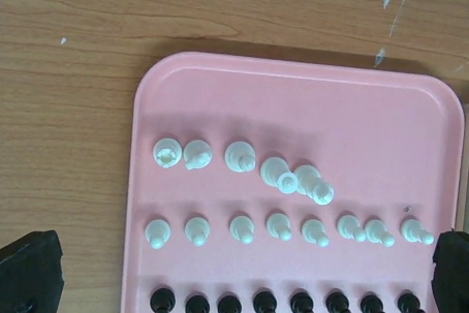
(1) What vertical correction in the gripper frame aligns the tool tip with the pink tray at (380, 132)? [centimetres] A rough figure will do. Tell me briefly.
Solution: It's 6 cm down.
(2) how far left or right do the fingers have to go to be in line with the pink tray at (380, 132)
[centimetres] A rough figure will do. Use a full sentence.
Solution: I need to move sideways to line up with the pink tray, and the move is 9 cm to the right.
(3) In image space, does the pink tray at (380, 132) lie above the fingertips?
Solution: Yes.
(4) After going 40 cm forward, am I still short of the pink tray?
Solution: No
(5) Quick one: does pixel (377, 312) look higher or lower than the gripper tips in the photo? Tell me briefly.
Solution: Pixel (377, 312) is lower in the photo.
